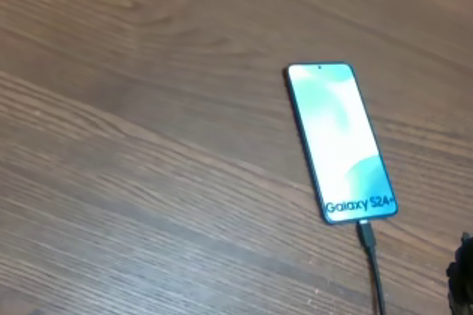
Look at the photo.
The longest measurement of the phone is around 15 cm.
Measured from the camera, the phone is 46 cm away.
